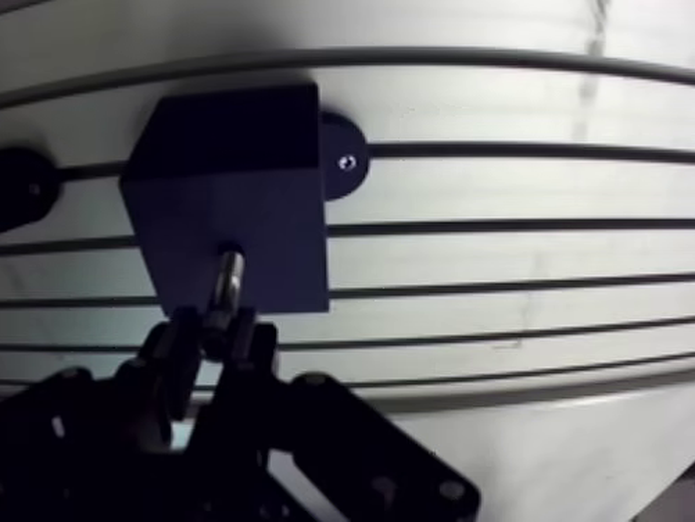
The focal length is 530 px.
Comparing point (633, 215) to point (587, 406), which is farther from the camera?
point (587, 406)

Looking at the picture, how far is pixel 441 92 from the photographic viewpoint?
0.771ft

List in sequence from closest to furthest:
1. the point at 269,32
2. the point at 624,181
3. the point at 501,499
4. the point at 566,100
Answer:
the point at 269,32, the point at 566,100, the point at 624,181, the point at 501,499

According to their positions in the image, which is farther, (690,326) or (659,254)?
(690,326)

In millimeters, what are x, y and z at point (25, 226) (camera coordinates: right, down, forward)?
(-191, -22, 275)

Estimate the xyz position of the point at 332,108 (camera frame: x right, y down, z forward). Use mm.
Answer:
(-7, -70, 239)

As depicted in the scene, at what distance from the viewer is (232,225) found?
0.640 ft

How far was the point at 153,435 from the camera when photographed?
0.396 ft

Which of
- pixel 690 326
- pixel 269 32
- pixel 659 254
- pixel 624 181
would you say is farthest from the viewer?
pixel 690 326

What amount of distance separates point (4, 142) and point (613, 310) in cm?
40.3

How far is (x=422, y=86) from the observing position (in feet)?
0.765

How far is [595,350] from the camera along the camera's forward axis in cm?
38.1

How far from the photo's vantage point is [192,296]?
0.219m

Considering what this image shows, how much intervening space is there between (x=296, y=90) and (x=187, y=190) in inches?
2.88

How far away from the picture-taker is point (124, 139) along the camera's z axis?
0.243 metres

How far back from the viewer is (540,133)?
251 millimetres

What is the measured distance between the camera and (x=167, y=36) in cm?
20.9

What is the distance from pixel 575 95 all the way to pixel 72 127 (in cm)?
24.9

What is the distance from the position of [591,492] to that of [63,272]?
614 millimetres

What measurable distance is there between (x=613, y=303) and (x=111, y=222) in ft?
1.087

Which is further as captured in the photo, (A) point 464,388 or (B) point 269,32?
(A) point 464,388

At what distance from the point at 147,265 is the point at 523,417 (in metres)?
0.342

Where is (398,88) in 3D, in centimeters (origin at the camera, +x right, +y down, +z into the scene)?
(2.4, -7.9, 23.3)
